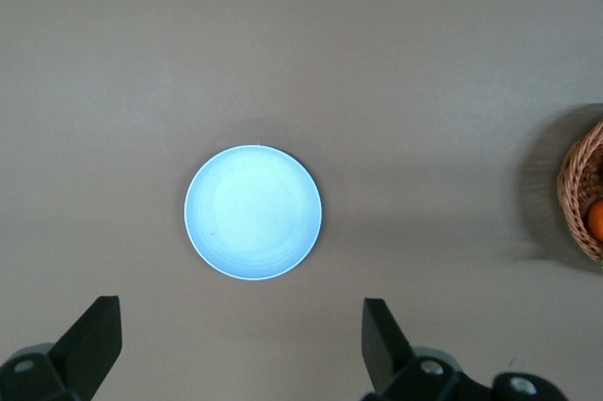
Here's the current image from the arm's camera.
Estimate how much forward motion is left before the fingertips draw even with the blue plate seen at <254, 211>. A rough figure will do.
Moving straight along its axis, the tool tip reaches the level of the blue plate seen at <254, 211> after 0.44 m.
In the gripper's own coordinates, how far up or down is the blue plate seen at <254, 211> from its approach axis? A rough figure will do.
For the arm to point straight at the blue plate seen at <254, 211>, its up/down shift in the end effector's frame is 0.04 m down.
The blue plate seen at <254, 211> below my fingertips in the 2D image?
Nope.
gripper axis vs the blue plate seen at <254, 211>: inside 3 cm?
Nope.
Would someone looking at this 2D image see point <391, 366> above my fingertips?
Nope.
